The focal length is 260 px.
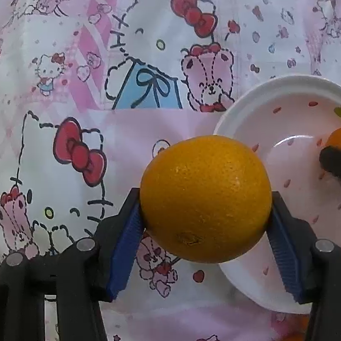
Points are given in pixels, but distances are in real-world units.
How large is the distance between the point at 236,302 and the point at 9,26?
0.310m

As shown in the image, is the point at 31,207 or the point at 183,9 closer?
the point at 31,207

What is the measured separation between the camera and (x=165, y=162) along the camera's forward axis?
0.328 ft

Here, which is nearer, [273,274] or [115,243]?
[115,243]

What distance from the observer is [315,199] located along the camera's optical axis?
0.650ft

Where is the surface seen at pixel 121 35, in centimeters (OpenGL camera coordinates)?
(-4.5, 11.1, -19.1)

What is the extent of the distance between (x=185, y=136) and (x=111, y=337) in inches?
6.65

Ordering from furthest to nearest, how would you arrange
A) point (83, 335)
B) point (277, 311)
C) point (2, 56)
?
point (2, 56) > point (277, 311) > point (83, 335)

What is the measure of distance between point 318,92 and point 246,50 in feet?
0.248

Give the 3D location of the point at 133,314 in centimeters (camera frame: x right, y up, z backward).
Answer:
(-3.0, -10.6, -16.5)

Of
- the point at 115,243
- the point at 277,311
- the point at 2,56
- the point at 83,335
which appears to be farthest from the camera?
the point at 2,56

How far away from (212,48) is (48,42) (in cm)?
13.9

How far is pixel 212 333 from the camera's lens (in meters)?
0.176

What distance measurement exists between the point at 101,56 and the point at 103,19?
0.040 m

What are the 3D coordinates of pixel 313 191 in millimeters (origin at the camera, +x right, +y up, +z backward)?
(123, -22, -199)

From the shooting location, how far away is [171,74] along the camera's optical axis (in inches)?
7.55

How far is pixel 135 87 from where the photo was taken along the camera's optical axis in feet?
0.609

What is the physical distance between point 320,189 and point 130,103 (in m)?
0.177

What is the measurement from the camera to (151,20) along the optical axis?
0.195 meters

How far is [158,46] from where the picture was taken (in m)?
0.192

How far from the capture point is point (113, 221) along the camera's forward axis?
96 mm

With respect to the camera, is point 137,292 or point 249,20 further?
point 249,20

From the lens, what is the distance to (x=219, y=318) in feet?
0.583
